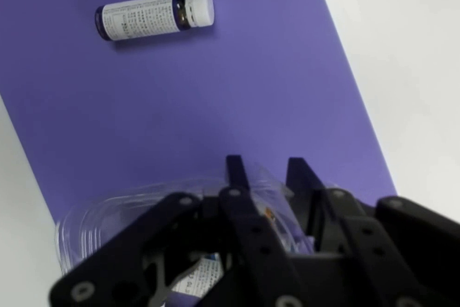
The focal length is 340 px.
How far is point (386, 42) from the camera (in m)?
0.211
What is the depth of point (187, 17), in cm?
21.9
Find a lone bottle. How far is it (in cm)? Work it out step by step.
Pixel: (144, 18)
Opposite edges: (96, 25), (213, 6)
Span in pixels = sqrt((213 - 96)^2 + (25 - 6)^2) = 119 px
True span ≈ 8.1 cm
Distance = focal length * true span / span in pixels = 340 * 8.1 / 119 = 23.1 cm
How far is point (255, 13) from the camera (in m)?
0.228
